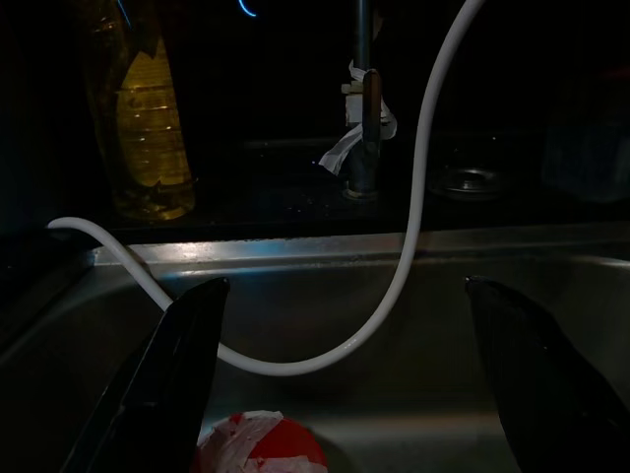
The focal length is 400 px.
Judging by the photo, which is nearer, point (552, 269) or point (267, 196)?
point (552, 269)

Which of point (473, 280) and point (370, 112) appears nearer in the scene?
point (473, 280)

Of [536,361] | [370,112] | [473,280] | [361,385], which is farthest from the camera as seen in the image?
[361,385]

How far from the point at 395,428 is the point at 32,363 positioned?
0.310m

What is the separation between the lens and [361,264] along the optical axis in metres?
0.341

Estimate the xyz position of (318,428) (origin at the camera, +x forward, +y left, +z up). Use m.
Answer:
(0.384, -0.005, -0.191)

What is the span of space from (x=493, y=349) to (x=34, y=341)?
0.994 ft

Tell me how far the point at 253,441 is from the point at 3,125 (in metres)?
0.341

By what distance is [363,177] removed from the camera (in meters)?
0.352

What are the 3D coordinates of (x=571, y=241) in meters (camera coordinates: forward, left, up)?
(0.335, -0.220, -0.008)

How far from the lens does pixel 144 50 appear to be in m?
0.330

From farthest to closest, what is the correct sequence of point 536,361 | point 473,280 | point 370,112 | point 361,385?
point 361,385 → point 370,112 → point 473,280 → point 536,361

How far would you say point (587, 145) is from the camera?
34.5 centimetres

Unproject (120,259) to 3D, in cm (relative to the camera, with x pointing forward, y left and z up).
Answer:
(33.5, 16.4, -2.3)

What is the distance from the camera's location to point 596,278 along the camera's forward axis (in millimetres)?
322

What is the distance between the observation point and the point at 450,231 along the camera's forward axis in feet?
1.143

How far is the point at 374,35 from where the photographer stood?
33.4cm

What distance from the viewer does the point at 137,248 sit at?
1.162 feet

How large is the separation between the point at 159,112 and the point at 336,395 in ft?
1.010

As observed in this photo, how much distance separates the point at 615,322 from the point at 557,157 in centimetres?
15.3

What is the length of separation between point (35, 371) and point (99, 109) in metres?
0.222

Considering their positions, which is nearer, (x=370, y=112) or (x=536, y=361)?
(x=536, y=361)

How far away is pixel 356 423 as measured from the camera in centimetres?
38.5
